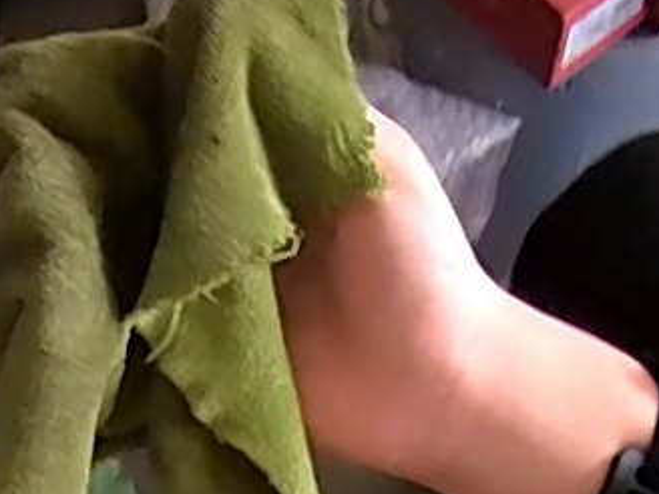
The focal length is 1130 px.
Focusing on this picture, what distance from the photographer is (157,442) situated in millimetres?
307

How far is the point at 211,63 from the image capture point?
271 mm

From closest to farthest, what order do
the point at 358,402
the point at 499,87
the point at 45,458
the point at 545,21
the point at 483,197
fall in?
the point at 45,458 < the point at 358,402 < the point at 545,21 < the point at 499,87 < the point at 483,197

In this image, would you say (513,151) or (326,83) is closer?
(326,83)

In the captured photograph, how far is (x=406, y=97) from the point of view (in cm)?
70.4

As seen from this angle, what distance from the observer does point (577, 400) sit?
31.9 centimetres

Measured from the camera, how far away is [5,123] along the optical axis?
276 millimetres

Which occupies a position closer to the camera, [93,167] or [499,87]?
[93,167]

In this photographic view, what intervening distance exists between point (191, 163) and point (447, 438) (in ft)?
0.348

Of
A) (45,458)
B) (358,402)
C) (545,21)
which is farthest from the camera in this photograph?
(545,21)

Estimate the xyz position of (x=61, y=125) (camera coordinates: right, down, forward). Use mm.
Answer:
(-67, -30, 284)

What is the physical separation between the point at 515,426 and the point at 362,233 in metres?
0.070

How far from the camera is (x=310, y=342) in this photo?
1.040 ft

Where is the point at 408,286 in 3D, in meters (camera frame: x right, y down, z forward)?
(0.021, 0.010, 0.298)

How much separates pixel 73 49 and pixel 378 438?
13.3cm

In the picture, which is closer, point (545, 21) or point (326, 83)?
point (326, 83)

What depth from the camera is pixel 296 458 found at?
12.04 inches

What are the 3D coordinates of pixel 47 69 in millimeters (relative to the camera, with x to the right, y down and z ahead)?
(-70, -44, 281)

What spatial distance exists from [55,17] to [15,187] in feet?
1.733

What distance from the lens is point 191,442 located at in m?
0.307

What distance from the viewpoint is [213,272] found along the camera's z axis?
0.279m

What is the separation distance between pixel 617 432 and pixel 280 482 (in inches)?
3.81

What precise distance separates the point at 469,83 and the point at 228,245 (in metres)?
0.482
